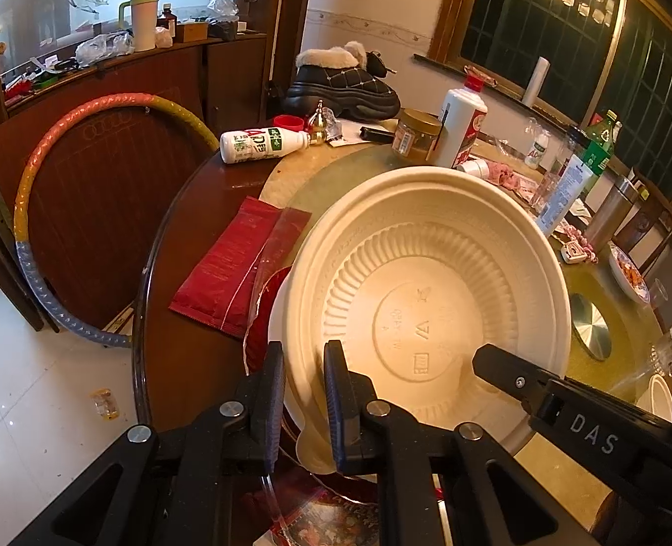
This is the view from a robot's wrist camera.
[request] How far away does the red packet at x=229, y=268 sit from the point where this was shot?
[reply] ~289 mm
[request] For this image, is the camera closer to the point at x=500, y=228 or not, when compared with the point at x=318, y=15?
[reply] yes
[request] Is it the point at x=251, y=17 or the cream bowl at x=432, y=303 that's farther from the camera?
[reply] the point at x=251, y=17
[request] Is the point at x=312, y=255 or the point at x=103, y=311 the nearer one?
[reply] the point at x=312, y=255
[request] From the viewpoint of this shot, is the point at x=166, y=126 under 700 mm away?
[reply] no
